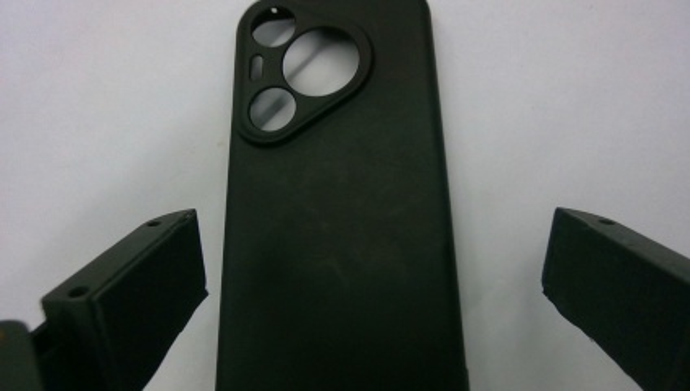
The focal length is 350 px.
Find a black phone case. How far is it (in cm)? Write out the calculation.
Position in the image: (337, 237)
Endpoints: (228, 195), (448, 195)
Size in pixels = 448 - 228 = 220 px
Actual size ~ 7.7 cm
Depth = focal length * actual size / size in pixels = 350 * 7.7 / 220 = 12.2 cm
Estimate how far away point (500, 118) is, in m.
0.13
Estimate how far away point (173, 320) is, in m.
0.08
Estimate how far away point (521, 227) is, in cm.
12.2
